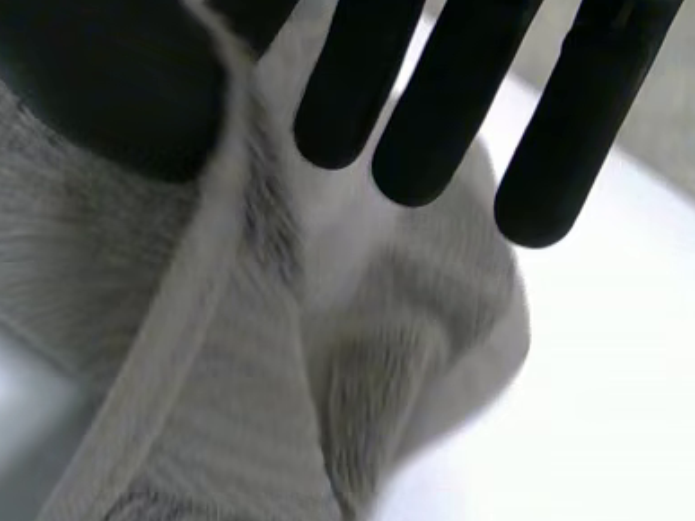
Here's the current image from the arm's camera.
the point at (x=625, y=216) distance from lens: 19.0 inches
the point at (x=600, y=482) / the point at (x=523, y=264) distance: 4.6 inches
depth reading for the point at (x=588, y=279): 14.7 inches
